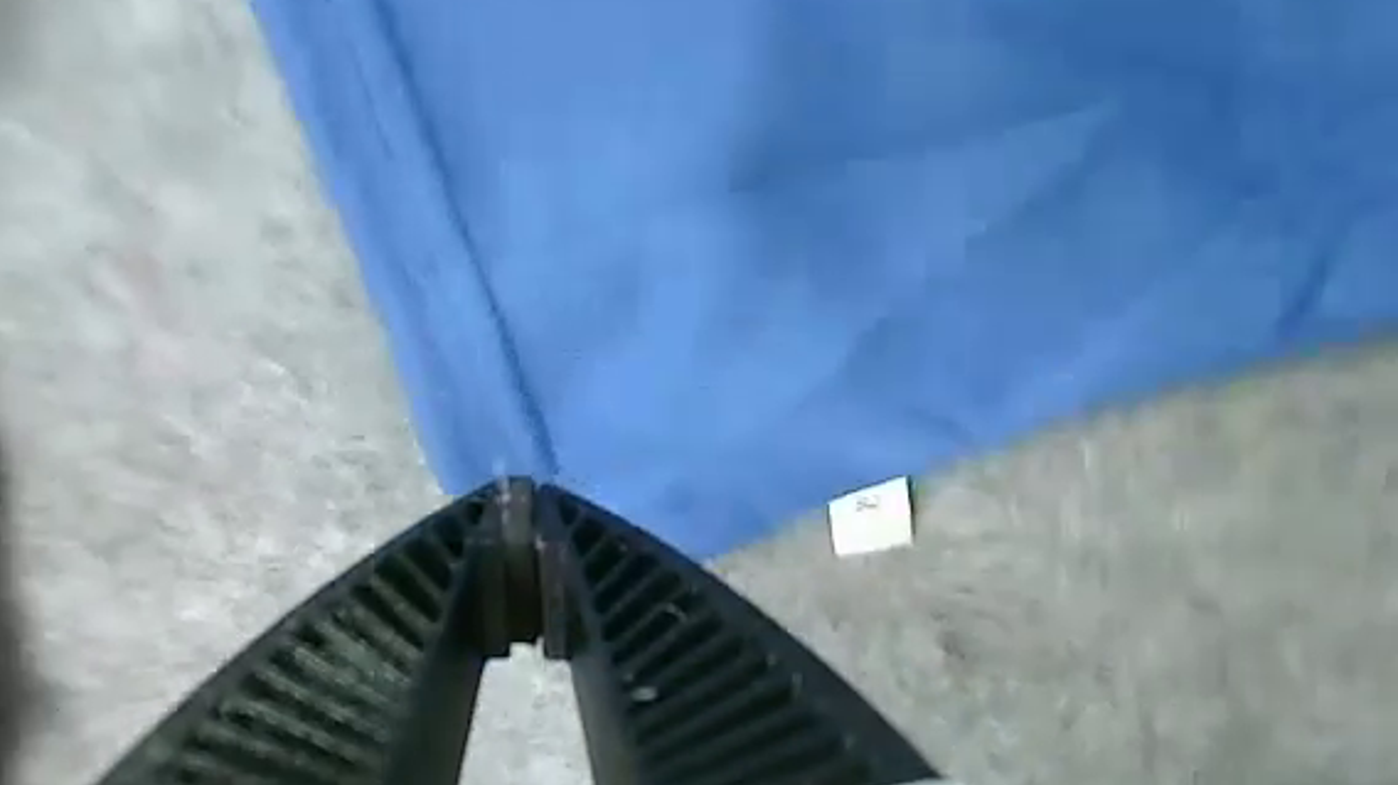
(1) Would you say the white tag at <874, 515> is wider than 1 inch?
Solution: nope
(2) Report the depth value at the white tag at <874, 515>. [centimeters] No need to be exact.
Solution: 19 centimeters
